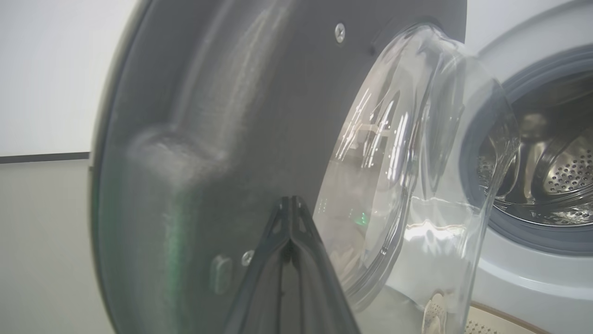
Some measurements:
What's the camera depth reading for pixel (x=521, y=287)?
A) 0.832m
B) 0.432m
C) 1.603m
B
For this image, determine the depth of pixel (x=497, y=282).
A) 0.268m
B) 0.453m
B
How far off is pixel (x=497, y=282) from pixel (x=521, y=287)?
A) 0.026m
B) 0.011m
C) 0.040m
D) 0.016m
C
How far does the camera sit from pixel (x=549, y=281)?
A) 0.631m
B) 0.955m
C) 0.416m
C
